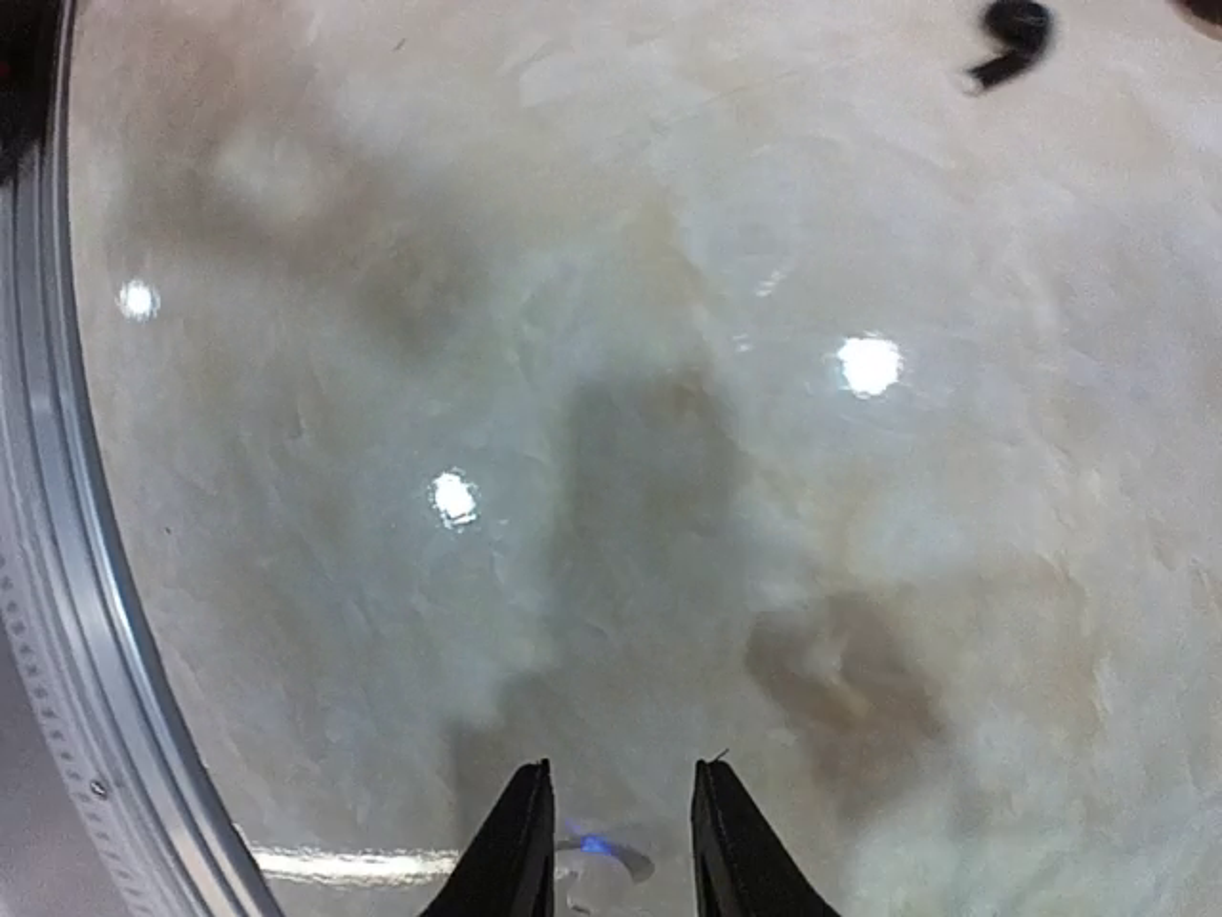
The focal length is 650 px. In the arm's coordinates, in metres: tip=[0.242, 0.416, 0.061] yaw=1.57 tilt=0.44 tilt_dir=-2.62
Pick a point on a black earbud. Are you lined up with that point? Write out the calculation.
Black earbud: at (1020, 23)
Going straight down, the gripper lands at: (673, 669)
Offset right in the image ≈ 0.090 m
Offset up in the image ≈ 0.150 m
Image right, in the arm's axes = (cos(yaw), sin(yaw)) = (cos(1.57), sin(1.57)) = (0.001, 1.000)
Image up, in the arm's axes = (-sin(yaw), cos(yaw)) = (-1.000, 0.001)
Move = offset right × image right + offset up × image up = 0.090 × (0.001, 1.000) + 0.150 × (-1.000, 0.001) = (-0.150, 0.090) m
Goal = tip + move = (0.242, 0.416) + (-0.150, 0.090) = (0.092, 0.506) m
Length of the move = √((-0.150)² + 0.090²) = 0.175 m
Lined up (within 0.02 m)? 0.175 ≥ 0.02, so no
